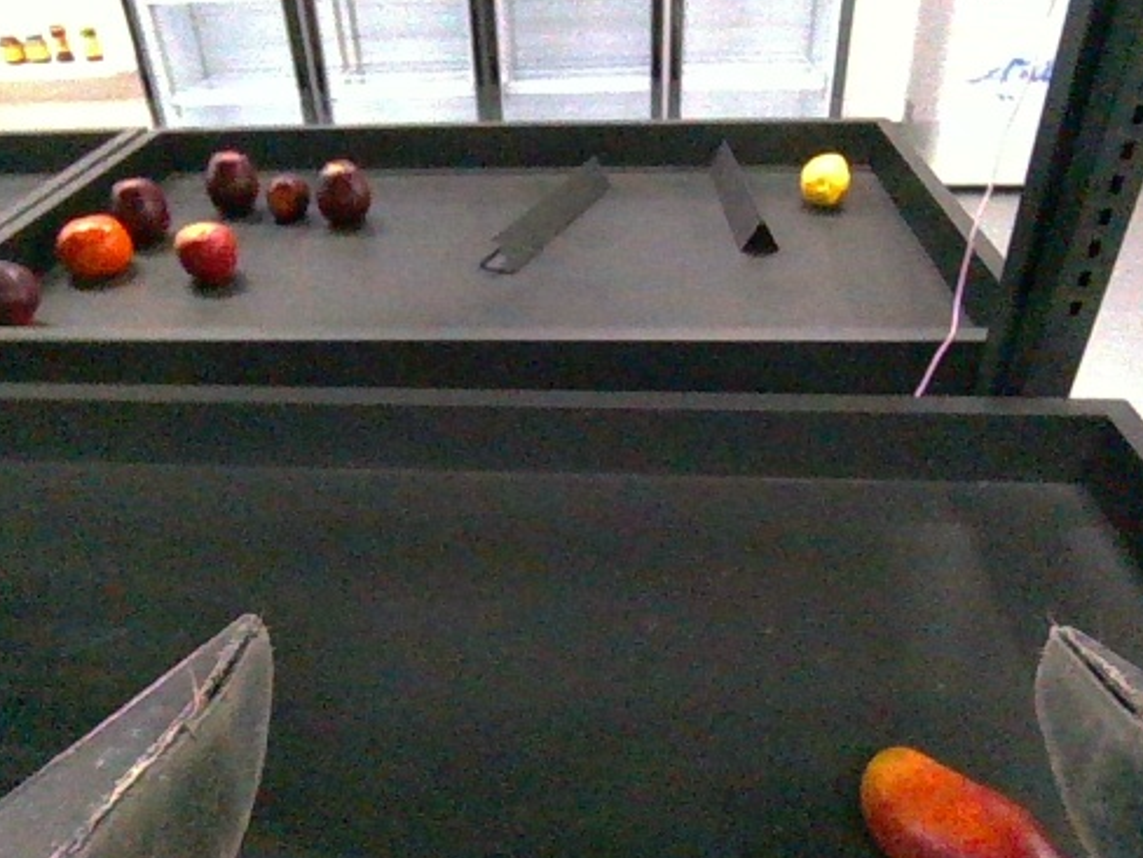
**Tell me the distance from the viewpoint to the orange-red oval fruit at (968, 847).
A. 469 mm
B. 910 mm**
A

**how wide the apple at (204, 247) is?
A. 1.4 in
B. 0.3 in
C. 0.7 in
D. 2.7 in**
D

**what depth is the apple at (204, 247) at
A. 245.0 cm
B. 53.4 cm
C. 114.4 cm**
C

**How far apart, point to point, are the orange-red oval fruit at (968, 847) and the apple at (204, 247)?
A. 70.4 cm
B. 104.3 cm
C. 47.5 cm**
B

